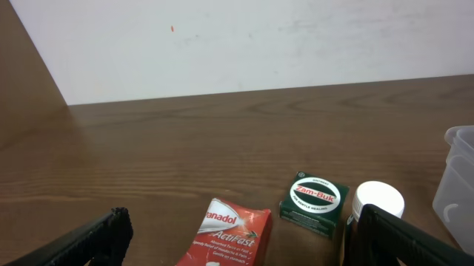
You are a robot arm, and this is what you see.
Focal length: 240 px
From the camera's view, which side of the red Panadol packet at (231,239) faces away from the white cap at (375,193), left or right, so a sideways reach there won't hit the white cap at (375,193)? left
With pixel rows counted downward from the top edge, which has the larger row number, the white cap at (375,193) or the red Panadol packet at (231,239)? the red Panadol packet
After spinning the image a full circle, would the white cap at (375,193) lie left or right of centre? right
If the camera had to dodge the green Zam-Buk box at (312,204), which way should it dodge, left or right? left
